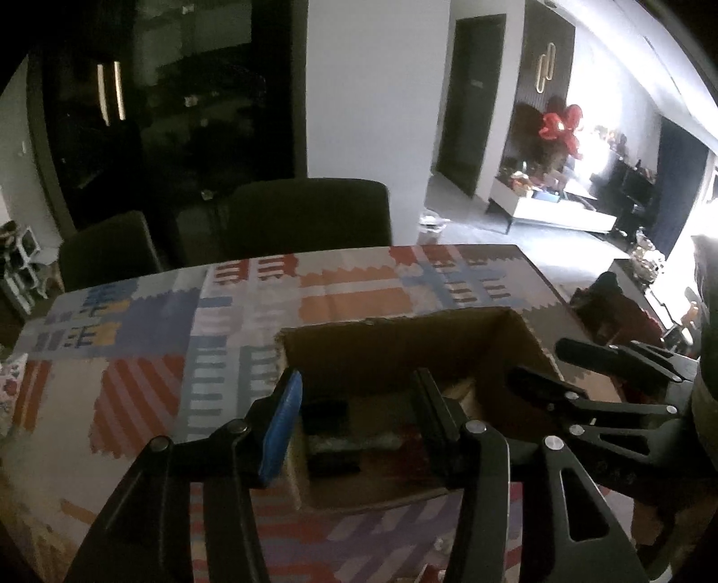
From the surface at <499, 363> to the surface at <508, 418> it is 6.7 centimeters.
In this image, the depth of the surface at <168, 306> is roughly 43.2 centimeters.
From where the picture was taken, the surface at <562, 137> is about 159.3 centimeters away.
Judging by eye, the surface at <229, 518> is 4.5 centimeters from the camera.
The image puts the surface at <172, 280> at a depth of 48.0 centimeters.
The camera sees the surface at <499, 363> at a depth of 27.9 centimeters.
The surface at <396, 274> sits 51.3 centimeters from the camera.
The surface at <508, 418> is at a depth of 26.0 centimeters.
